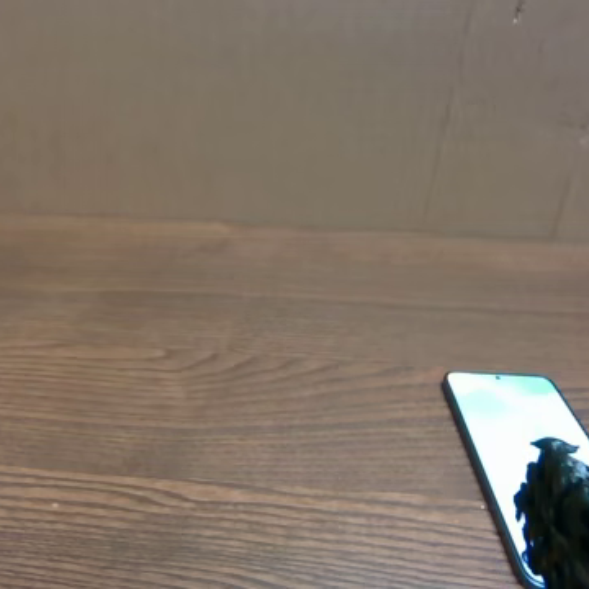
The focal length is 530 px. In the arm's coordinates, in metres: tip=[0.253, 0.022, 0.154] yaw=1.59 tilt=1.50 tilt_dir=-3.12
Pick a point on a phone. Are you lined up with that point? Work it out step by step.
Phone: at (508, 429)
Where the gripper would land, going straight down: below the image
Offset right in the image ≈ 0.173 m
Offset up in the image ≈ 0.174 m
Image right, in the arm's axes = (cos(yaw), sin(yaw)) = (cos(1.59), sin(1.59)) = (-0.019, 1.000)
Image up, in the arm's axes = (-sin(yaw), cos(yaw)) = (-1.000, -0.019)
Move = offset right * image right + offset up * image up = 0.173 * (-0.019, 1.000) + 0.174 * (-1.000, -0.019) = (-0.177, 0.170) m
Target = tip + move = (0.253, 0.022) + (-0.177, 0.170) = (0.076, 0.192) m
Distance to move = sqrt((-0.177)^2 + 0.170^2) = 0.245 m
Lined up (within 0.02 m)? 0.245 >= 0.02, so no
